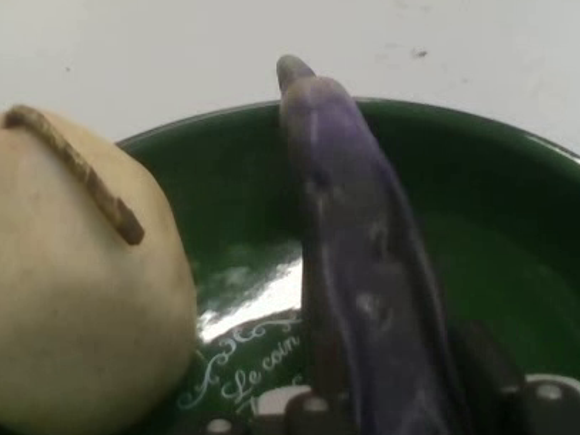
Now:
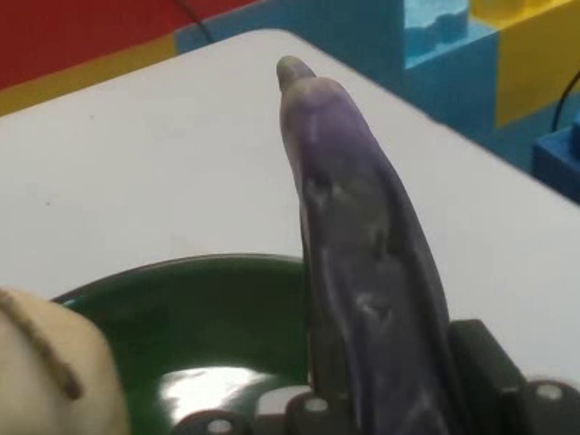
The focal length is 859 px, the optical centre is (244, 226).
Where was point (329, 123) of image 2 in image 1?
moved
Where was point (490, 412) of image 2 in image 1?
on the gripper
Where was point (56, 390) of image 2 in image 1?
[108, 231]
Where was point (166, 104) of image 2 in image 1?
out of view
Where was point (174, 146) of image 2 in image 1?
[210, 4]
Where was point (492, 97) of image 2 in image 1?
out of view
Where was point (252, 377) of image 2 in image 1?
hidden
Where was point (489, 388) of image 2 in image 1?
on the gripper
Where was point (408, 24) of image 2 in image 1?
out of view
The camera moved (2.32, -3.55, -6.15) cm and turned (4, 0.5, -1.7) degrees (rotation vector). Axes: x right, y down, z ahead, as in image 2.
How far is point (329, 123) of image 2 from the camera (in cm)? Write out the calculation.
Same point in image 1: it moved, so can't triangulate
Estimated depth: about 20.9 cm
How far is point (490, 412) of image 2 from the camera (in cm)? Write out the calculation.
Same point in image 1: it moves with the camera, so can't triangulate
Estimated depth: about 15.1 cm
